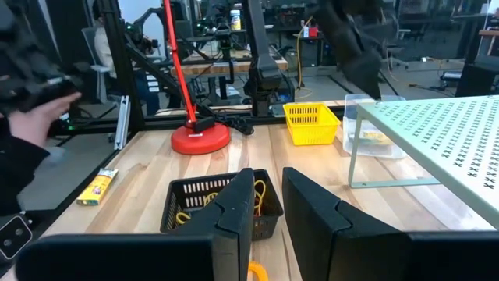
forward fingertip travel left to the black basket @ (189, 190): 25.5 cm
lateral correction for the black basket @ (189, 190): left
